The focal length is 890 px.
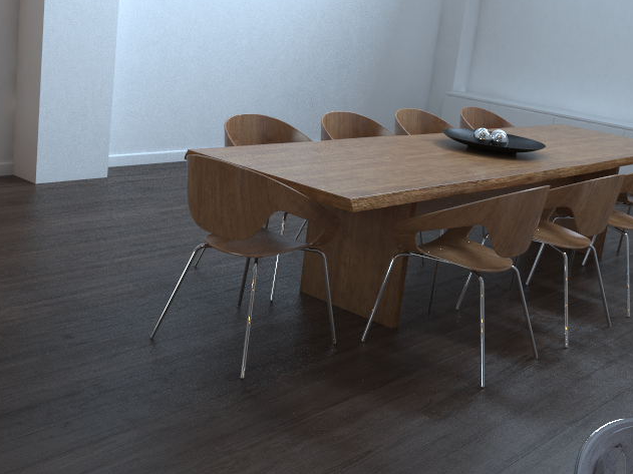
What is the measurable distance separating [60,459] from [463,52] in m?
7.94

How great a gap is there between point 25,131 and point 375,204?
3.49 m

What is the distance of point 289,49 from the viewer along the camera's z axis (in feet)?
26.7

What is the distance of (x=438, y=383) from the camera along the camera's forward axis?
3.72m

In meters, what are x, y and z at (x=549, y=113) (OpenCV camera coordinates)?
(2.36, -1.25, 8.99)

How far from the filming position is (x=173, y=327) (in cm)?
396

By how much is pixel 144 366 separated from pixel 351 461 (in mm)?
979

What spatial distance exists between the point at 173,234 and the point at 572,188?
2378 mm

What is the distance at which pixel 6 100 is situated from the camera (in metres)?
6.13

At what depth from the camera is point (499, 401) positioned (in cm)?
362

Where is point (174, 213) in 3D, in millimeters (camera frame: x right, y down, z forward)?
(-933, -152, 5815)

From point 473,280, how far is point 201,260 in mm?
1582

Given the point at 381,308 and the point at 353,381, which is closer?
the point at 353,381

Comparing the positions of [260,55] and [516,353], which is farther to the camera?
[260,55]

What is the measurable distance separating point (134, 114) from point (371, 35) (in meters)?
3.03

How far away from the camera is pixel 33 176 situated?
20.2 ft

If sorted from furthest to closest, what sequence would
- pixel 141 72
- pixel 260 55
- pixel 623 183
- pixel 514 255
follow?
1. pixel 260 55
2. pixel 141 72
3. pixel 623 183
4. pixel 514 255

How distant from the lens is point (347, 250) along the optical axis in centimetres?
438

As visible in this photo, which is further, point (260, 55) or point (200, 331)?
point (260, 55)

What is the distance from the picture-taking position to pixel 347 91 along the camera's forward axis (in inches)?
352

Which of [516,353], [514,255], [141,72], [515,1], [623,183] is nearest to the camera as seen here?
[514,255]

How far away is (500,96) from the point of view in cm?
983

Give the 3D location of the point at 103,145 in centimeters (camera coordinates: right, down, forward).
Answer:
(-156, -67, 649)
